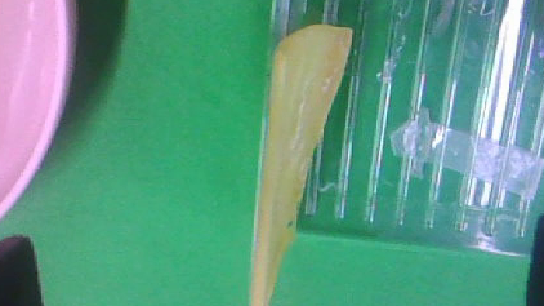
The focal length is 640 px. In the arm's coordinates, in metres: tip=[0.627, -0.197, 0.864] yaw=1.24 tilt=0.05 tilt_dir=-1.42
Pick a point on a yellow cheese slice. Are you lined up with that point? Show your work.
Yellow cheese slice: at (290, 140)
Spot straight below the gripper: (277, 138)
Error right in the picture ≈ 0.004 m
Error up in the picture ≈ -0.005 m
Picture right, in the arm's axes = (cos(yaw), sin(yaw)) = (cos(1.24), sin(1.24)) = (0.325, 0.946)
Picture up, in the arm's axes = (-sin(yaw), cos(yaw)) = (-0.946, 0.325)
Move = error right * picture right + error up * picture up = 0.004 * (0.325, 0.946) + (-0.005) * (-0.946, 0.325) = (0.006, 0.002) m
Target = tip + move = (0.627, -0.197) + (0.006, 0.002) = (0.633, -0.195) m
Length of the move = sqrt(0.006^2 + 0.002^2) = 0.006 m
Lined up (within 0.02 m)? 0.006 < 0.02, so yes
